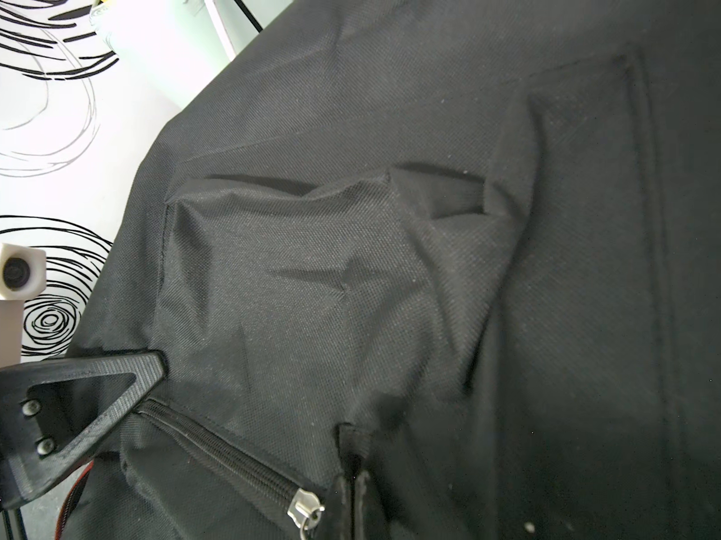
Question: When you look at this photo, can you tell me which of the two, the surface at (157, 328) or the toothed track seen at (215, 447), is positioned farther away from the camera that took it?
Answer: The more distant is the surface at (157, 328).

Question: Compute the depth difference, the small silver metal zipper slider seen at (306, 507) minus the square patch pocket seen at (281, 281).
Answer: My estimate is -0.036 meters.

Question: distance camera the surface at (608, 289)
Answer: Close to 0.073 meters.

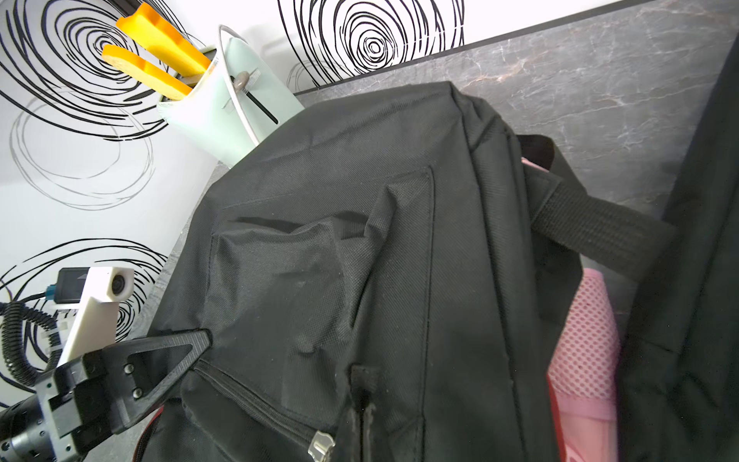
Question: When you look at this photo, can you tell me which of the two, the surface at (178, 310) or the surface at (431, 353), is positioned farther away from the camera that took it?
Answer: The more distant is the surface at (178, 310).

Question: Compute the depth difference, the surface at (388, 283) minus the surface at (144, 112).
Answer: My estimate is -0.385 meters.

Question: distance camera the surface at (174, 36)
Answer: Close to 0.308 meters.

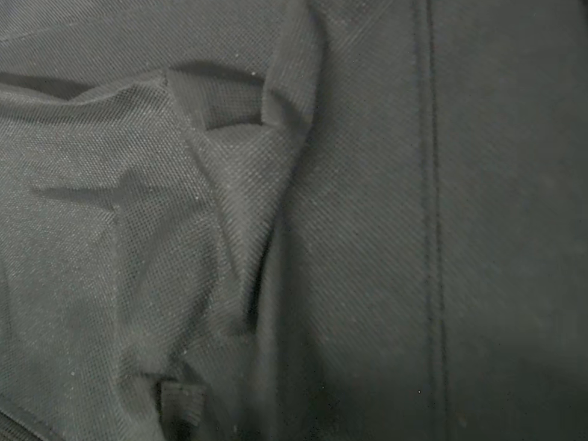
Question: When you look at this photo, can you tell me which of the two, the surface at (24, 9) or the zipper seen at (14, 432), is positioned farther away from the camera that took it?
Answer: The more distant is the surface at (24, 9).

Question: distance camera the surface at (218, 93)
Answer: Close to 0.110 meters.

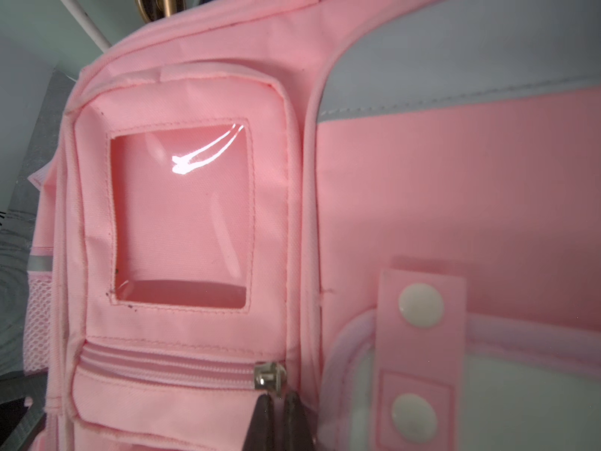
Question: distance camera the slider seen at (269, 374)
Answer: Close to 0.087 meters.

